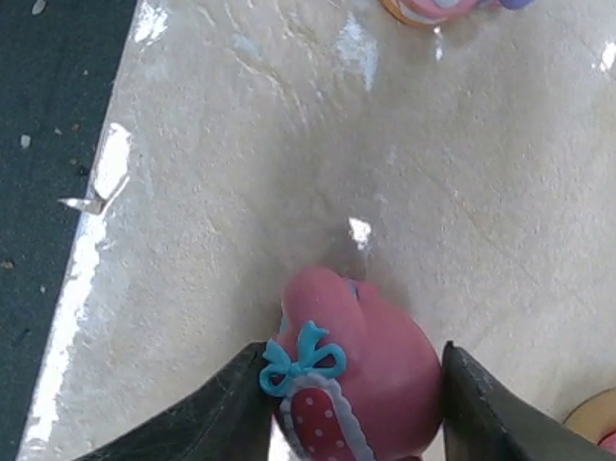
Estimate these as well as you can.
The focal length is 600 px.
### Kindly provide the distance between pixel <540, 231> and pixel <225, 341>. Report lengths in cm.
9.8cm.

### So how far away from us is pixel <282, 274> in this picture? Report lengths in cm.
16.9cm.

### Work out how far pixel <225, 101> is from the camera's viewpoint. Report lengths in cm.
16.3cm.

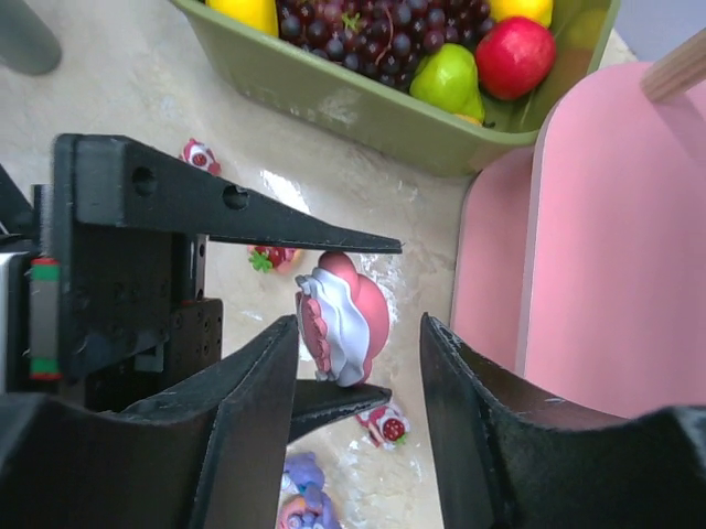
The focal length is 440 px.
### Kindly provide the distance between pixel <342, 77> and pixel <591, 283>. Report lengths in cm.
23.9cm.

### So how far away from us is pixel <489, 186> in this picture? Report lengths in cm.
48.3cm.

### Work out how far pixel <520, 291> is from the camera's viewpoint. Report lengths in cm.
47.5cm.

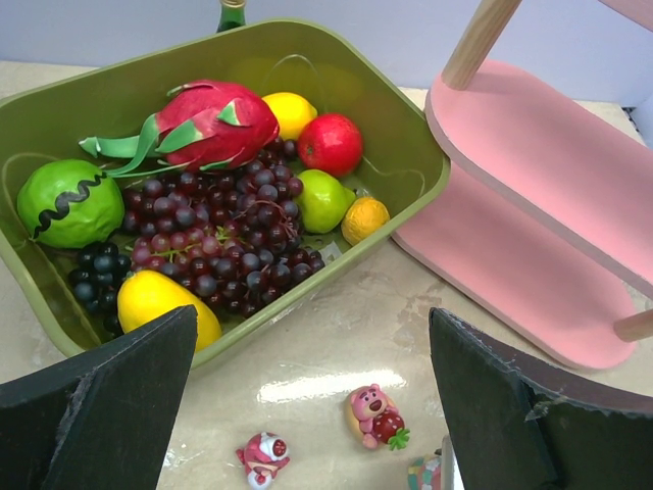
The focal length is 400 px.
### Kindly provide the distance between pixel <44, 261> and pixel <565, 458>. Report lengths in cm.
42.6cm.

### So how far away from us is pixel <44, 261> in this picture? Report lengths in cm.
36.2cm.

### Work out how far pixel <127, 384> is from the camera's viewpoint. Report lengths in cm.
9.6cm.

